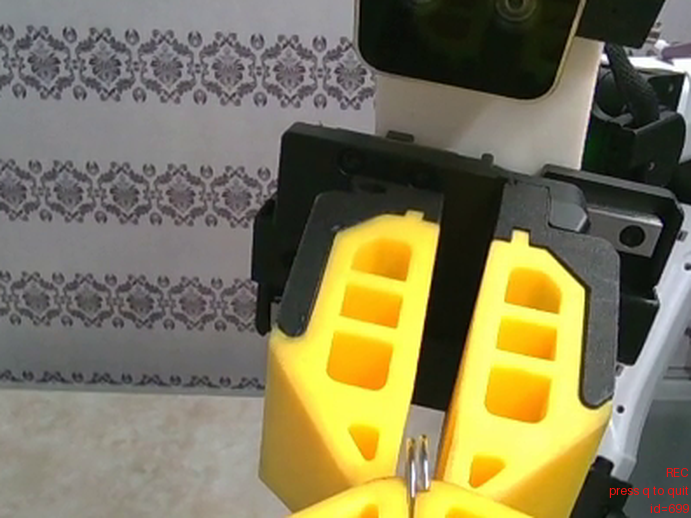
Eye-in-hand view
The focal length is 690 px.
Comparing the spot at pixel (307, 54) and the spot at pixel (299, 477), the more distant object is the spot at pixel (307, 54).
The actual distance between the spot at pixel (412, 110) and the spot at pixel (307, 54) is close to 21.0in.
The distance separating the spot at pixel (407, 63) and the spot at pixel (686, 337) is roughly 29.6in.
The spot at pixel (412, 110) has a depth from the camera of 6.5in.
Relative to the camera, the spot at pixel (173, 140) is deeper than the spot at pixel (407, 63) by 22.6in.
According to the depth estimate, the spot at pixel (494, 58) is 5.4in from the camera.
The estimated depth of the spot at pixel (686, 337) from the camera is 30.5in.
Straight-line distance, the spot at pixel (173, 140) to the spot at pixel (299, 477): 25.4in.
